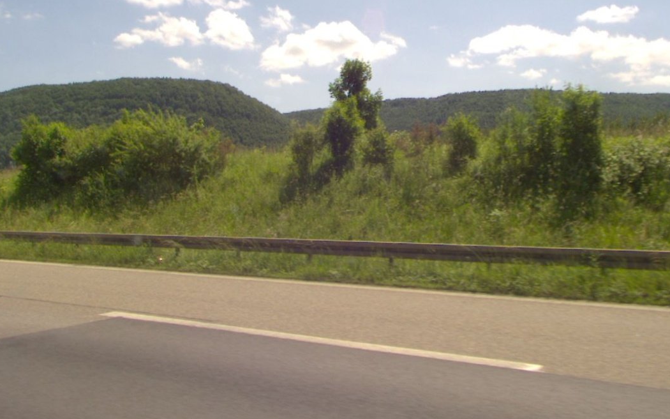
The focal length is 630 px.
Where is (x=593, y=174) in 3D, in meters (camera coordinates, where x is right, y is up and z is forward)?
(6.23, 0.81, 15.15)

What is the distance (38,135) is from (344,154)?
16.2 meters

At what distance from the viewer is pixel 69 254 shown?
17.3 m

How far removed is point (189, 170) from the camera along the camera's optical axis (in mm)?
21396

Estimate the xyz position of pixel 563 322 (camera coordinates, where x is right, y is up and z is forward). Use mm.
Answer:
(3038, -1435, 8375)

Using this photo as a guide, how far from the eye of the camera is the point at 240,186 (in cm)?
2080

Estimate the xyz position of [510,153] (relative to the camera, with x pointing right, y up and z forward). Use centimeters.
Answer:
(469, 144, 1675)

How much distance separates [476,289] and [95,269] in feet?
30.4

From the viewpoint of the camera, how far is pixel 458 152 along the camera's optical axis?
1816cm

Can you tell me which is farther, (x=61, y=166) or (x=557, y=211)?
(x=61, y=166)

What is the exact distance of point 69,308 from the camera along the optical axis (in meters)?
9.35

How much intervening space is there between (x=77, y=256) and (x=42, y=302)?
7616 mm

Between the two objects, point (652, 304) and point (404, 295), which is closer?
point (652, 304)

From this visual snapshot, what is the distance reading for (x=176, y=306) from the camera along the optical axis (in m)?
9.51

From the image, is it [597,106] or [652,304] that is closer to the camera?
[652,304]

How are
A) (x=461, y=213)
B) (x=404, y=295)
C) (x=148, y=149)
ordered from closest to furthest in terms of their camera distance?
(x=404, y=295), (x=461, y=213), (x=148, y=149)

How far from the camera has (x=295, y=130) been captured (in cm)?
2025

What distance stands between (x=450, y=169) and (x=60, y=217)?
1471cm

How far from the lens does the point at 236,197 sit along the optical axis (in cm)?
2060

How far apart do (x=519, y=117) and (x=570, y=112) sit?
1472 millimetres

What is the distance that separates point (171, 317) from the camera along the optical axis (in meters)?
8.59

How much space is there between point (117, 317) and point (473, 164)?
11.4m

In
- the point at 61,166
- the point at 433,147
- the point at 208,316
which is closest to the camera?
the point at 208,316
